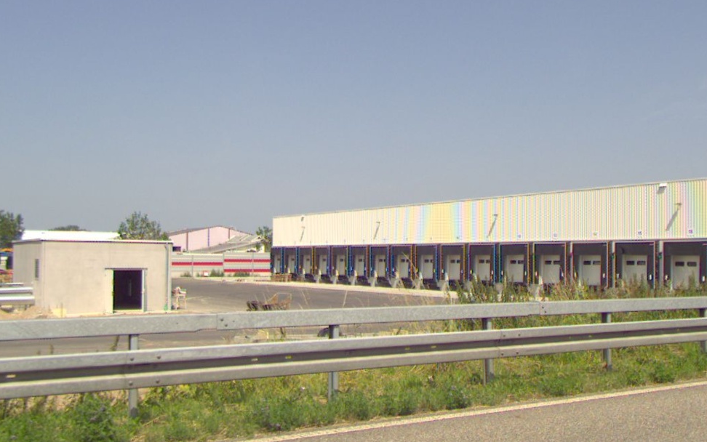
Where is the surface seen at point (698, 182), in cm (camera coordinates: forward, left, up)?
(5073, -2431, 256)

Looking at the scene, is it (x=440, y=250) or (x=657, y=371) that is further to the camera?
(x=440, y=250)

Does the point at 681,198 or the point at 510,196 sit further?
the point at 510,196

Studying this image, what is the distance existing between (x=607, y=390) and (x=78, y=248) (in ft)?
116

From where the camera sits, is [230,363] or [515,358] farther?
[515,358]

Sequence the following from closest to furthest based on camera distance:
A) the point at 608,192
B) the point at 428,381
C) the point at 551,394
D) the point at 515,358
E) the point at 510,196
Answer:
the point at 551,394 → the point at 428,381 → the point at 515,358 → the point at 608,192 → the point at 510,196

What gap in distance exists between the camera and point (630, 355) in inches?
400

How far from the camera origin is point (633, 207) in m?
54.9

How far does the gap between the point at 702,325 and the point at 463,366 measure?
11.1 ft

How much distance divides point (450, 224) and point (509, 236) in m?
8.46

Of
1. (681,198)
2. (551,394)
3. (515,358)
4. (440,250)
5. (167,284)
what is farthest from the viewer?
(440,250)

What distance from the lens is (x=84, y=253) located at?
38435mm

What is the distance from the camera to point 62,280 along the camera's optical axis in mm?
37762

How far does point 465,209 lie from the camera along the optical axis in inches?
2757

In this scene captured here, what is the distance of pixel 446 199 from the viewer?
236 ft

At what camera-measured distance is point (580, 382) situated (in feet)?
25.5

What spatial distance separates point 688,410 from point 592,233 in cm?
5294

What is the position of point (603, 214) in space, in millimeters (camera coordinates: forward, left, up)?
(57118, -19844, 439)

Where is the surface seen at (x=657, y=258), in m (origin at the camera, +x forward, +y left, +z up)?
(53.04, -22.44, -2.70)

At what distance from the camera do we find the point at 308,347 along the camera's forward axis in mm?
6671

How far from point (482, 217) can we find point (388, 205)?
14513mm

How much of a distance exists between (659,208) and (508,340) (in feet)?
164

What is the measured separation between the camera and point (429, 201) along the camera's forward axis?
74296 mm
